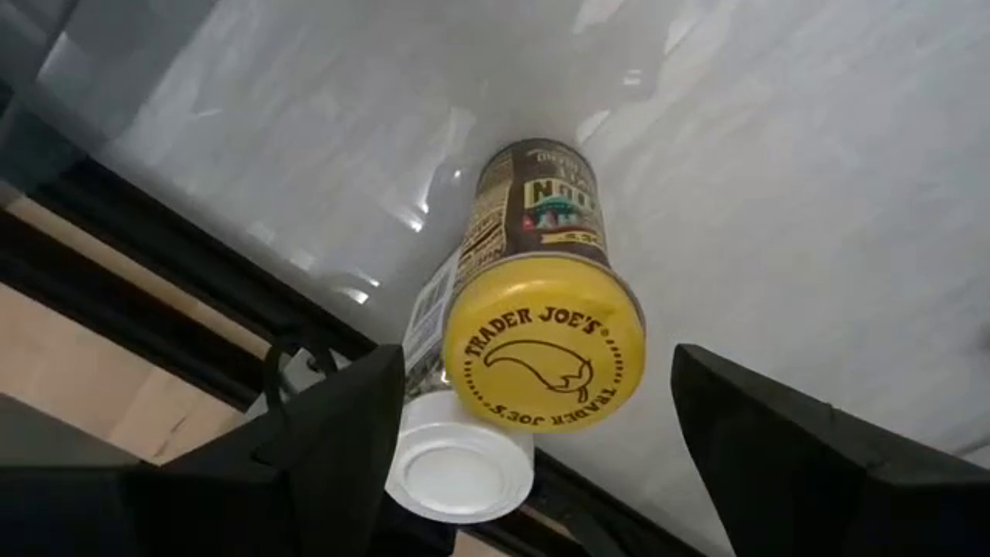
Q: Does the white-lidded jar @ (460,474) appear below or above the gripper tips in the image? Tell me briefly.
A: In the image, the white-lidded jar @ (460,474) is below the gripper tips.
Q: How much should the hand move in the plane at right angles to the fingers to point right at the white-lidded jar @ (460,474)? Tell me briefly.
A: You'd go 2.1 cm to the left and 4.7 cm down.
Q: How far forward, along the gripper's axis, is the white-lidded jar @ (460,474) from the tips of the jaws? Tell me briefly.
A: Roughly 2.1 cm.
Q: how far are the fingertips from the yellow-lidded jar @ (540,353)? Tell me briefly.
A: About 1.1 cm from the yellow-lidded jar @ (540,353).
